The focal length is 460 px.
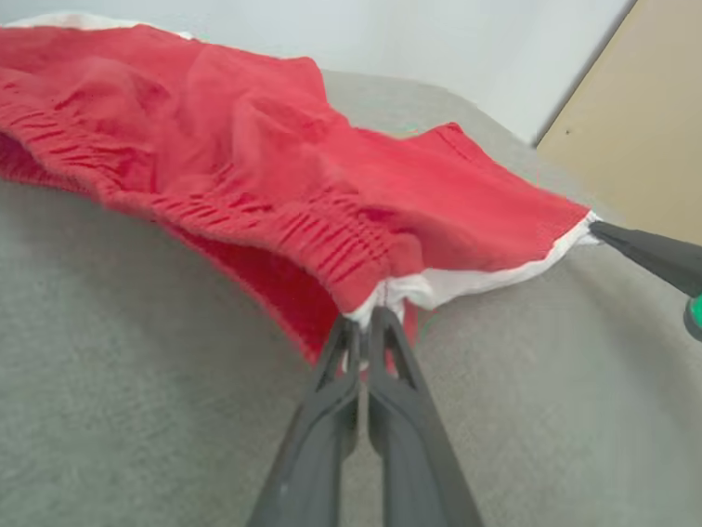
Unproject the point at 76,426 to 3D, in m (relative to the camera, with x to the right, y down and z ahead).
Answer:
(-0.087, 0.051, 0.138)

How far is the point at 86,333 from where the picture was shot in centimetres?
16.3

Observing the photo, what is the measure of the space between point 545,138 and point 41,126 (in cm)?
126.6

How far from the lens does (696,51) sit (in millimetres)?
1002

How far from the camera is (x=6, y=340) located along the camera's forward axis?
5.84 inches

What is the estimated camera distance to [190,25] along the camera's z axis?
51.0 centimetres

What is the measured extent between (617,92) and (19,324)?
129.4cm

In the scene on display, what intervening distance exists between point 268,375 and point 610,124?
1228mm

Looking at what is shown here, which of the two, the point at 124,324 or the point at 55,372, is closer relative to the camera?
the point at 55,372

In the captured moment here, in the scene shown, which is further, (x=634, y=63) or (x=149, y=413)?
(x=634, y=63)

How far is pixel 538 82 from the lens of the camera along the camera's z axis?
1067mm

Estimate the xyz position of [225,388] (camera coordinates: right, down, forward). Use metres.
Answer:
(-0.048, 0.048, 0.170)

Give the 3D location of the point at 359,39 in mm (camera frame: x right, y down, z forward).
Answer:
(13, -320, 676)

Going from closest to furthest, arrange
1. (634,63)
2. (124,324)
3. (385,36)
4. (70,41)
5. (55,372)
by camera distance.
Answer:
(55,372) < (124,324) < (70,41) < (385,36) < (634,63)

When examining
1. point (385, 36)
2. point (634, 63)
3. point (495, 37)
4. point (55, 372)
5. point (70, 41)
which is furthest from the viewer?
point (634, 63)

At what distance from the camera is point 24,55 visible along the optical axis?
20.8 cm

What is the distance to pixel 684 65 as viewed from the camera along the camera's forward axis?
1.021m

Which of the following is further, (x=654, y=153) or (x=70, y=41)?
(x=654, y=153)

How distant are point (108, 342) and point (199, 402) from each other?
40mm

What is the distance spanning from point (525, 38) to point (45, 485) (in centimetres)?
104.6

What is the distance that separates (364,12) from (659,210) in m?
0.893

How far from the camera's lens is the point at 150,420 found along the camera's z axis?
14.9cm

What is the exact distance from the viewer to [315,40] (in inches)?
24.73
